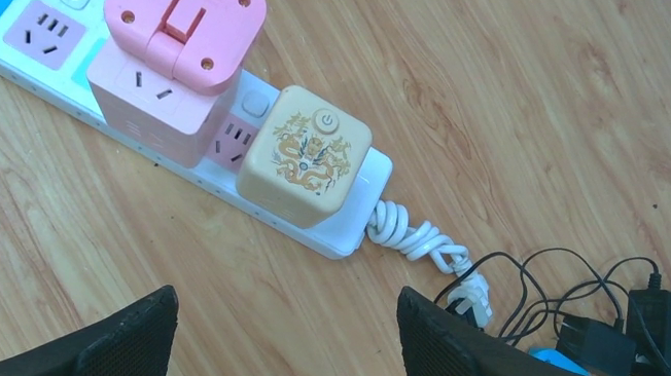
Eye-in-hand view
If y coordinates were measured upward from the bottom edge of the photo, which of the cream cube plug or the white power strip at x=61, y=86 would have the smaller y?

the cream cube plug

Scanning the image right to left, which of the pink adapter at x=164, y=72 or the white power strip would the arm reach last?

the white power strip

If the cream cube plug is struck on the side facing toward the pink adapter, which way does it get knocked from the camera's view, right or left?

right

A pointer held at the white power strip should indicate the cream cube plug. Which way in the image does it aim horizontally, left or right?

right

